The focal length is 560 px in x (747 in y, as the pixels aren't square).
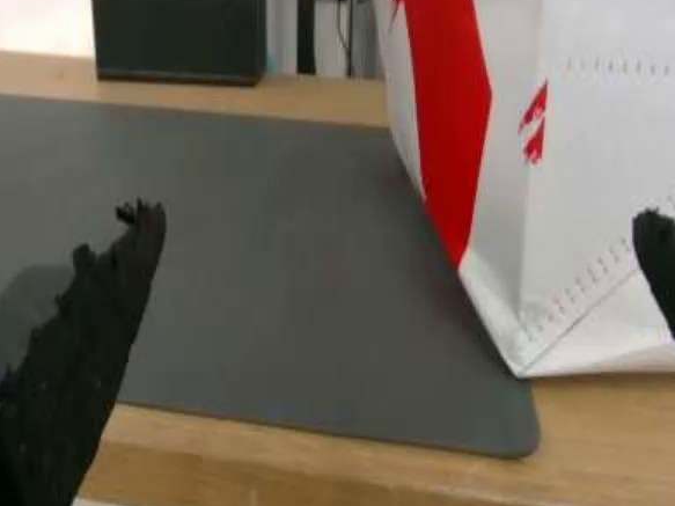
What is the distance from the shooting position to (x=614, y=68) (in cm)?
19.5

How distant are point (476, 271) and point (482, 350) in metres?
0.027

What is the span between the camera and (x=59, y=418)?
3.48 inches

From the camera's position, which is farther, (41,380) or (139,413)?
(139,413)

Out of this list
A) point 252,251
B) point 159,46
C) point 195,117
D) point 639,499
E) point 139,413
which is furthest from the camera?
point 159,46

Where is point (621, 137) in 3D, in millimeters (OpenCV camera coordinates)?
(104, -32, 200)

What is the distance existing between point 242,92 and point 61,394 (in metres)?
0.624

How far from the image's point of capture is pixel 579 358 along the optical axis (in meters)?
0.216

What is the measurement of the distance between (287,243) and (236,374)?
0.356ft

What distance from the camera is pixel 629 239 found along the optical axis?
0.207 metres

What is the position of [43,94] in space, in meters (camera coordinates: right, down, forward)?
(-0.334, -0.136, 0.638)

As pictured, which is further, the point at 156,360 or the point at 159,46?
the point at 159,46

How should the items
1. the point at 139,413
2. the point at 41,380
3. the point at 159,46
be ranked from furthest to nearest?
the point at 159,46 → the point at 139,413 → the point at 41,380

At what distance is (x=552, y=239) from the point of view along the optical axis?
0.686 feet

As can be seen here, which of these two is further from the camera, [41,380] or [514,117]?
[514,117]

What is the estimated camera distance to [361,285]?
11.30 inches

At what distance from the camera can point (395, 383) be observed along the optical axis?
0.729ft

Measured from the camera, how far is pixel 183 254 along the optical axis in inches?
12.36

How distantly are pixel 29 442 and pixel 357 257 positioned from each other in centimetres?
24.1

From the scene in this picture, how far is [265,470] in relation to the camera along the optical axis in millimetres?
193

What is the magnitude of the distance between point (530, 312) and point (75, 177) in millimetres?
340

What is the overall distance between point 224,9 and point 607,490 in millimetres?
621

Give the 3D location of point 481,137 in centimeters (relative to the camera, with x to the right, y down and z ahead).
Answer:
(5.7, -3.4, 21.8)
